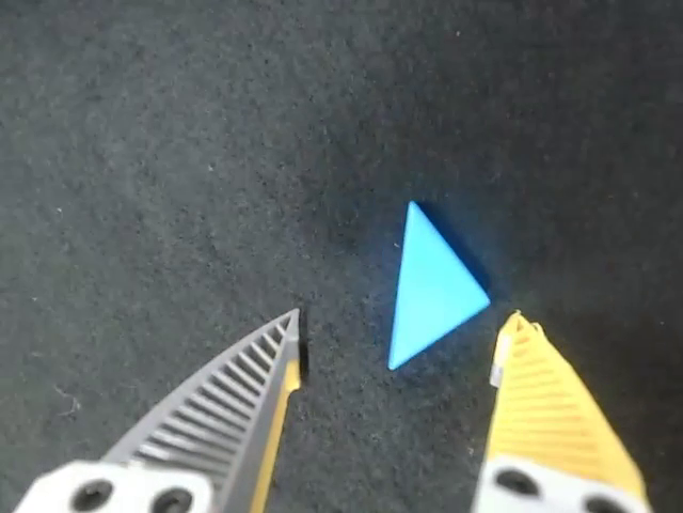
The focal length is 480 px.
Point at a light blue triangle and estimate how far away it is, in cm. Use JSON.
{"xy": [430, 286], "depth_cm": 14.2}
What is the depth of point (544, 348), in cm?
11.2
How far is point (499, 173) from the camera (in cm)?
13.5
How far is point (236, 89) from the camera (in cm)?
14.7
